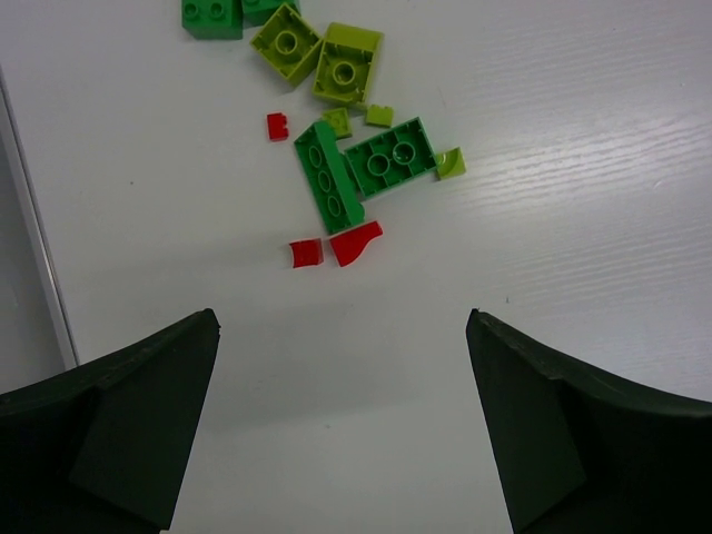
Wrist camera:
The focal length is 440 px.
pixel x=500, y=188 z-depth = 10.7 inches
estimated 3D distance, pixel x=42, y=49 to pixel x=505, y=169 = 12.4 inches
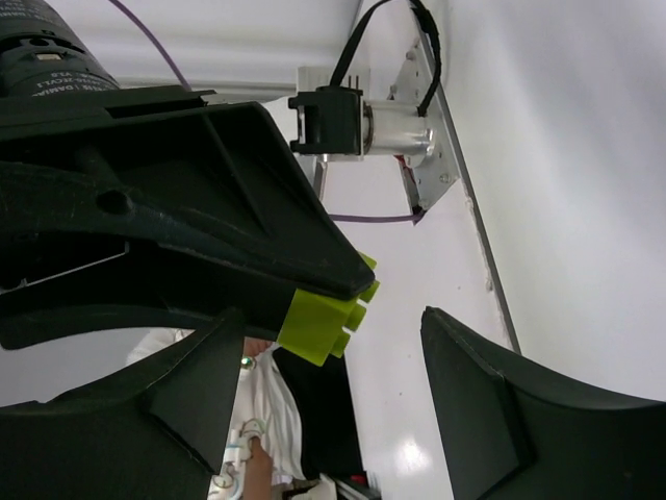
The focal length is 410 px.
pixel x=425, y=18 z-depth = 18.4 inches
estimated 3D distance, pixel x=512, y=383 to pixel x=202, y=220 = 3.6 inches
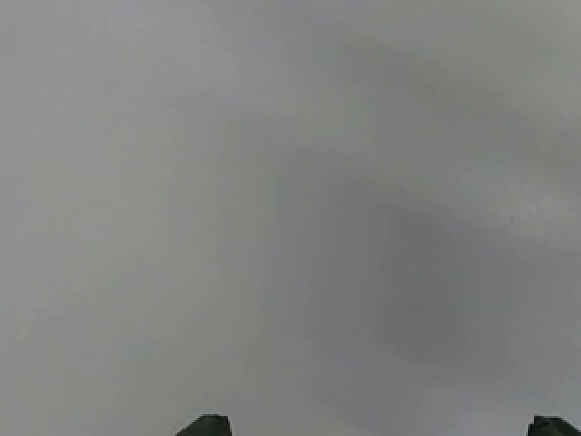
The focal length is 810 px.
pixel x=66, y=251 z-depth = 13.7 inches
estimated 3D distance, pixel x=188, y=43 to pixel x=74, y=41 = 2.0 inches
